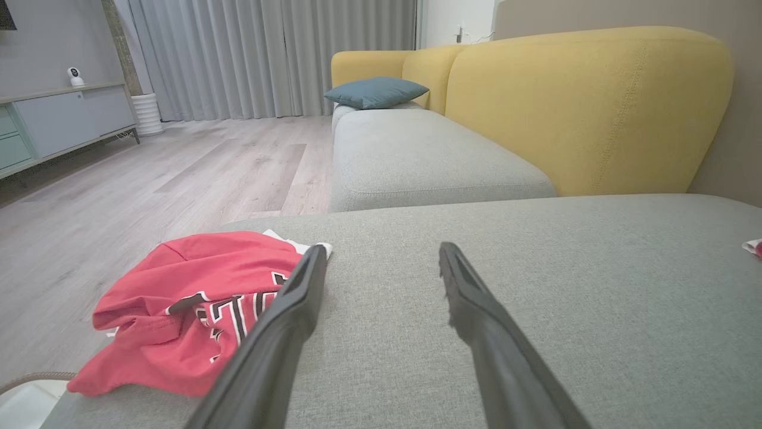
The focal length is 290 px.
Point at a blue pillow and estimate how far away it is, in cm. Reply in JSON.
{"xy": [379, 93], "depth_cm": 163.1}
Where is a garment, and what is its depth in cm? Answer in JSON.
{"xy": [186, 302], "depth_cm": 23.2}
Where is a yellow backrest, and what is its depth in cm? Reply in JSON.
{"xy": [599, 102], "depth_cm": 63.1}
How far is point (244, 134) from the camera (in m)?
2.704
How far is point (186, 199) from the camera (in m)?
1.435
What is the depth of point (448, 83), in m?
1.551
